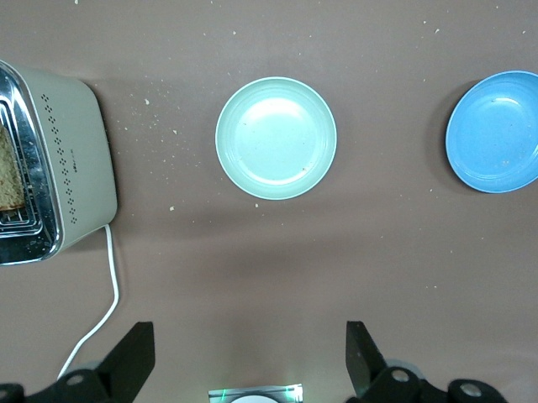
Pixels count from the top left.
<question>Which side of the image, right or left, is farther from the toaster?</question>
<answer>right</answer>
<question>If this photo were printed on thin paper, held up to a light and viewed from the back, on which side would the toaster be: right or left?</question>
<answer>right</answer>
